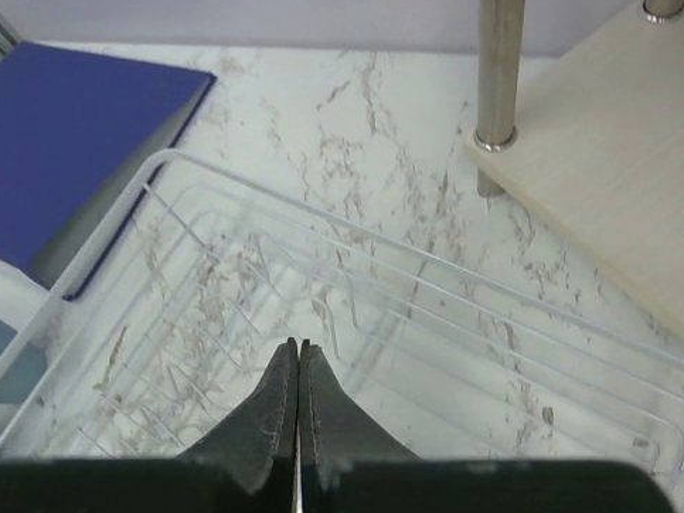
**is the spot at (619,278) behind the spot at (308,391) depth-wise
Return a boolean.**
true

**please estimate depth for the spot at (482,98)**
37.9 cm

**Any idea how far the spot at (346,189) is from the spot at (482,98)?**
15.8 cm

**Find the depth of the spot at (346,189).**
50.1 cm

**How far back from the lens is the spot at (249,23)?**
60.1 cm

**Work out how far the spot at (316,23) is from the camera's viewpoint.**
57.4 cm

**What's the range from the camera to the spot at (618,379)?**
38.0 cm

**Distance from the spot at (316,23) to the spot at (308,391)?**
53.7 cm

